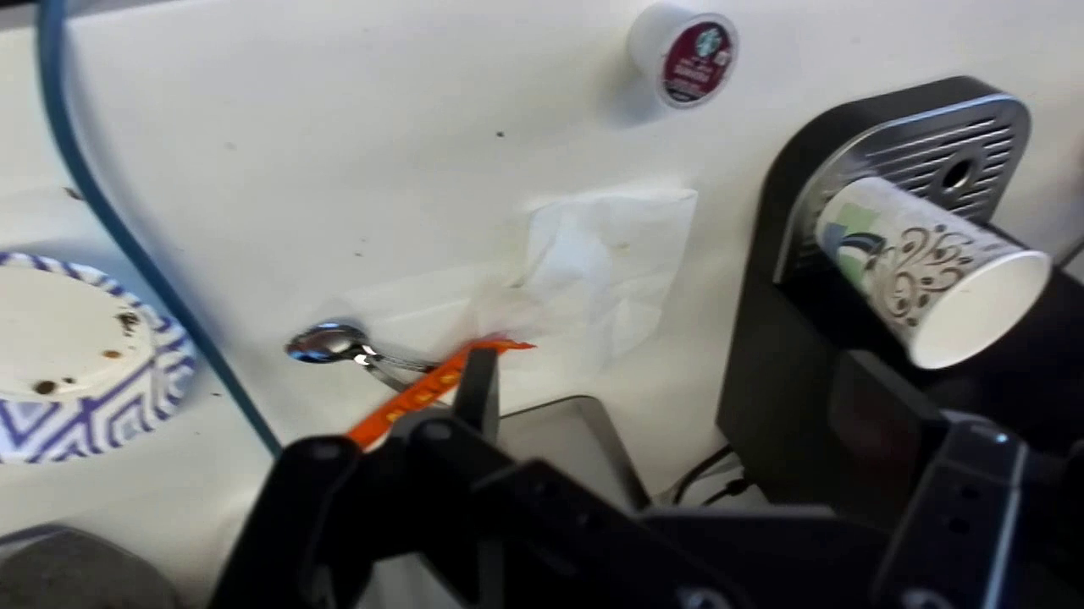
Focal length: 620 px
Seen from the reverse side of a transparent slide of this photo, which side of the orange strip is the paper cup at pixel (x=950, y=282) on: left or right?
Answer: Left
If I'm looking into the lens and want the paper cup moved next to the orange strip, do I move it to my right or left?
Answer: Right
